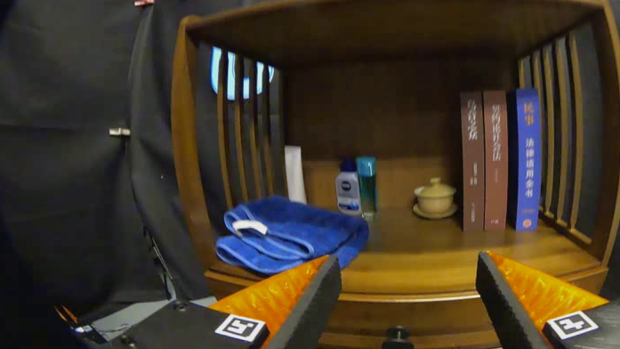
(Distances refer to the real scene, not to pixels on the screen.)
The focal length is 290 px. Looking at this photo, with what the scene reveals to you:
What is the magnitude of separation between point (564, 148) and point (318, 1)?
1.369 feet

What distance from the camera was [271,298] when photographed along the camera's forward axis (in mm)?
112

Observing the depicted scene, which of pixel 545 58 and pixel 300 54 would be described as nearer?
pixel 545 58

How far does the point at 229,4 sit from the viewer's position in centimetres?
98.5

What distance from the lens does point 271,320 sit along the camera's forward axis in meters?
0.097

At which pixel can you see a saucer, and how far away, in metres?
(435, 215), 0.498 metres

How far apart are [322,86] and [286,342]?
61.1 centimetres

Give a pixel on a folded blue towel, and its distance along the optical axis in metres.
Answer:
(289, 234), 0.387 metres

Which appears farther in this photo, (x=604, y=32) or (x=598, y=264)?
(x=598, y=264)

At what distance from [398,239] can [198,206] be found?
0.309 m

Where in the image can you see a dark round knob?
[398, 340]

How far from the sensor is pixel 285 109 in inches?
25.58

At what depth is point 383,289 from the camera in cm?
31.4

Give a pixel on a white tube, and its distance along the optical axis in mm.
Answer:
[295, 174], 590 mm

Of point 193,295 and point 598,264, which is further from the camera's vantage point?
point 193,295

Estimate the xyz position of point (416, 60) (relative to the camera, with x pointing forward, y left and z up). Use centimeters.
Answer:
(53.1, -21.1, 27.3)

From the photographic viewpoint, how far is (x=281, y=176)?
618 millimetres

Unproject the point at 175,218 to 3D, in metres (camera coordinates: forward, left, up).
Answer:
(1.241, 0.643, -0.245)

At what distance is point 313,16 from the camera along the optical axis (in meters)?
0.305

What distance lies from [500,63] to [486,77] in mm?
53

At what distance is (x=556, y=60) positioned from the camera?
29.1 centimetres
